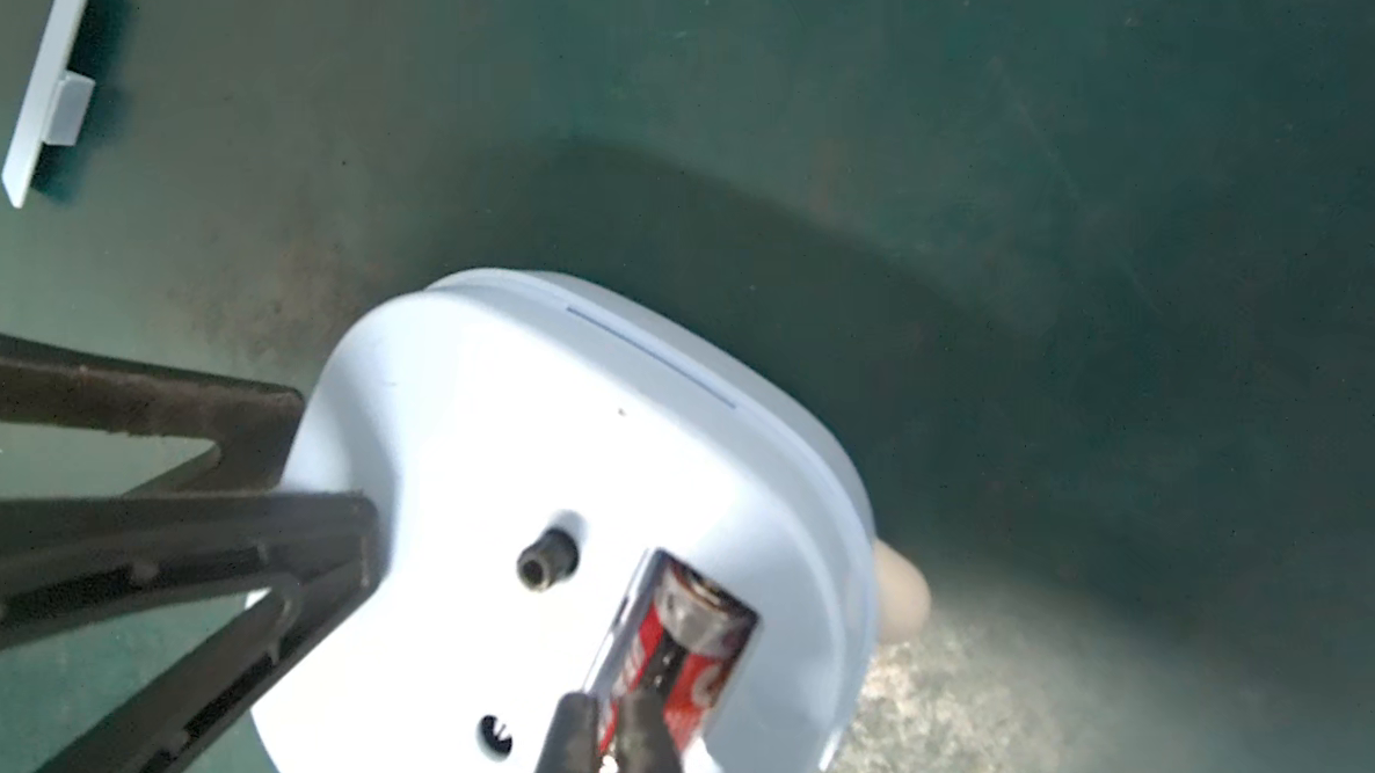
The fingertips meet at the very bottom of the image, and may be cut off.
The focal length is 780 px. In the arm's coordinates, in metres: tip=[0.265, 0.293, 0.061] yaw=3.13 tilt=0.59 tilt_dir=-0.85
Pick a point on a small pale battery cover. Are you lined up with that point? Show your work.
Small pale battery cover: pixel (46, 90)
Where the gripper would land: (623, 699)
Offset right in the image ≈ -0.166 m
Offset up in the image ≈ 0.096 m
Image right, in the arm's axes = (cos(yaw), sin(yaw)) = (cos(3.13), sin(3.13)) = (-1.000, 0.012)
Image up, in the arm's axes = (-sin(yaw), cos(yaw)) = (-0.012, -1.000)
Move = offset right * image right + offset up * image up = -0.166 * (-1.000, 0.012) + 0.096 * (-0.012, -1.000) = (0.165, -0.098) m
Target = tip + move = (0.265, 0.293) + (0.165, -0.098) = (0.430, 0.195) m
Length of the move = sqrt(0.165^2 + (-0.098)^2) = 0.192 m
Lined up (within 0.02 m)? 0.192 >= 0.02, so no
